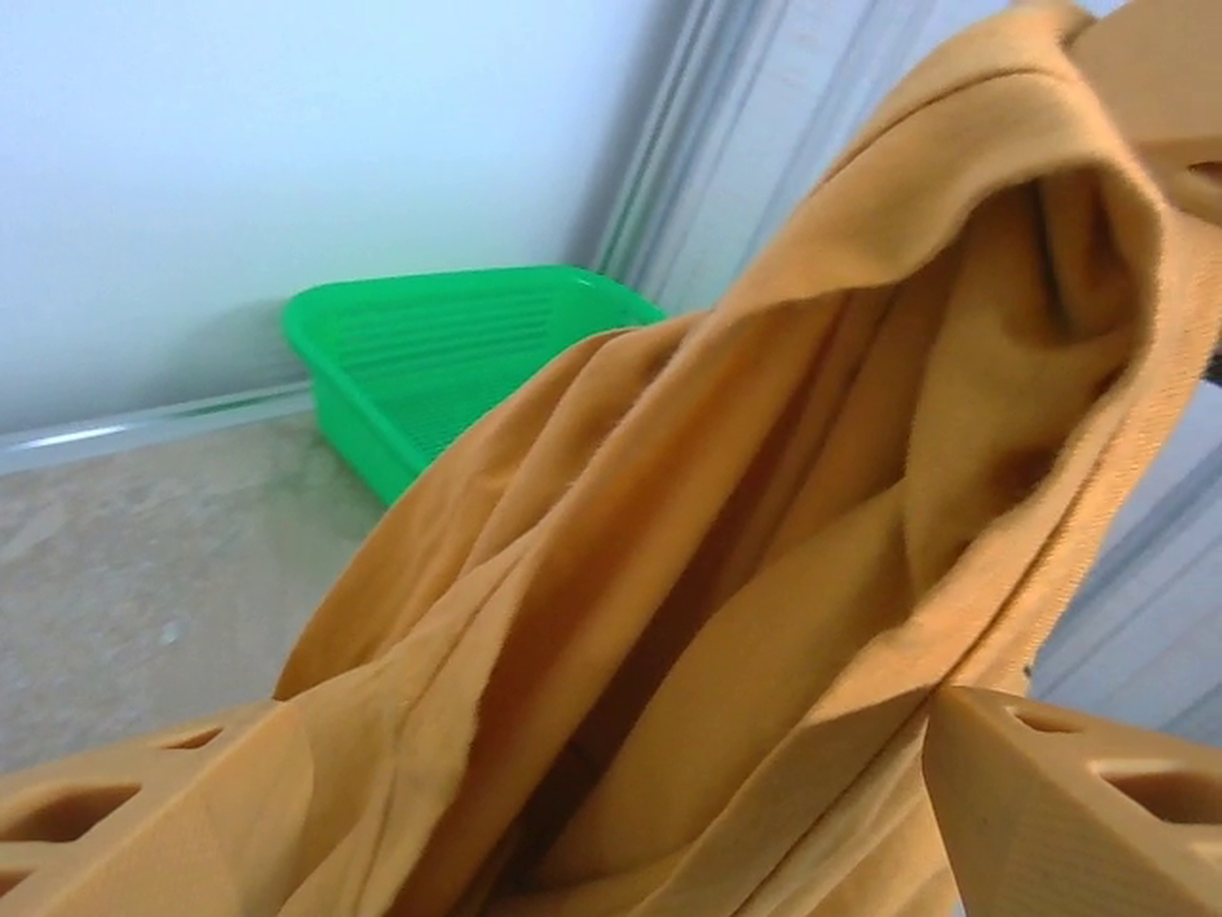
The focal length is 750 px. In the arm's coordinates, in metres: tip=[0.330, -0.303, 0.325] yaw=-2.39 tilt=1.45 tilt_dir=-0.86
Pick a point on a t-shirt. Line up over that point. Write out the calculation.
T-shirt: at (764, 537)
Going straight down, the gripper lands at: (510, 893)
Error right in the picture ~ 0.016 m
Error up in the picture ~ 0.022 m
Picture right, in the arm's axes = (cos(yaw), sin(yaw)) = (cos(-2.39), sin(-2.39)) = (-0.731, -0.683)
Picture up, in the arm's axes = (-sin(yaw), cos(yaw)) = (0.683, -0.731)
Move = error right * picture right + error up * picture up = 0.016 * (-0.731, -0.683) + 0.022 * (0.683, -0.731) = (0.003, -0.027) m
Target = tip + move = (0.330, -0.303) + (0.003, -0.027) = (0.333, -0.330) m
Length of the move = sqrt(0.003**2 + (-0.027)**2) = 0.027 m
Already lined up (within 0.02 m)? 0.027 >= 0.02, so no
